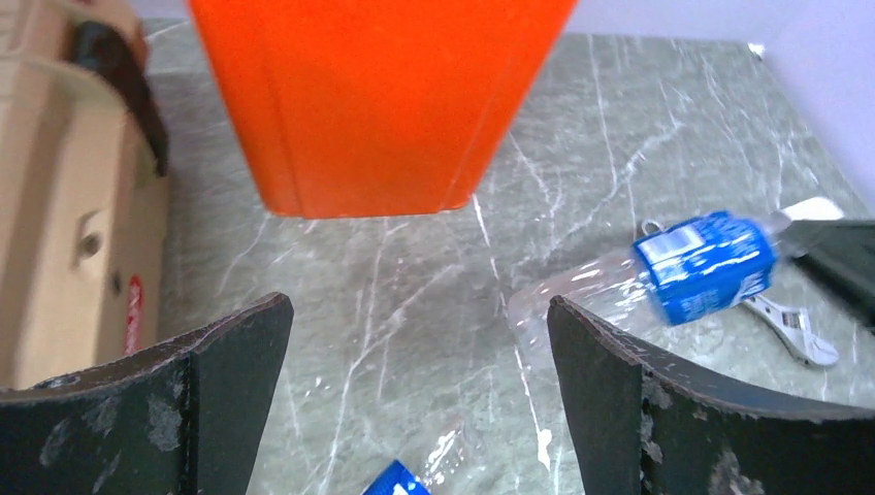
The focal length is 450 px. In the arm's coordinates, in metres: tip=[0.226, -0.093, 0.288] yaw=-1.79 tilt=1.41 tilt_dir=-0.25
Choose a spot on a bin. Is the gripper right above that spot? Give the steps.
Bin: at (375, 88)
Spot straight below the gripper: (367, 426)
Gap right in the image ≈ -0.023 m
Gap up in the image ≈ 0.201 m
Image right, in the arm's axes = (cos(yaw), sin(yaw)) = (cos(-1.79), sin(-1.79)) = (-0.217, -0.976)
Image up, in the arm's axes = (-sin(yaw), cos(yaw)) = (0.976, -0.217)
Move = gap right × image right + gap up × image up = -0.023 × (-0.217, -0.976) + 0.201 × (0.976, -0.217) = (0.201, -0.021) m
Target = tip + move = (0.226, -0.093) + (0.201, -0.021) = (0.427, -0.114) m
Length of the move = √(0.201² + (-0.021)²) = 0.202 m
Lined up (within 0.02 m)? 0.202 ≥ 0.02, so no
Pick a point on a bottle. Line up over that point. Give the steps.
Bottle: at (693, 268)
Spot straight below the gripper: (367, 426)
Gap right in the image ≈ 0.188 m
Gap up in the image ≈ 0.074 m
Image right, in the arm's axes = (cos(yaw), sin(yaw)) = (cos(-1.79), sin(-1.79)) = (-0.217, -0.976)
Image up, in the arm's axes = (-sin(yaw), cos(yaw)) = (0.976, -0.217)
Move = gap right × image right + gap up × image up = 0.188 × (-0.217, -0.976) + 0.074 × (0.976, -0.217) = (0.031, -0.200) m
Target = tip + move = (0.226, -0.093) + (0.031, -0.200) = (0.257, -0.293) m
Length of the move = √(0.031² + (-0.200)²) = 0.202 m
Lined up before the move (within 0.02 m)? 0.202 ≥ 0.02, so no
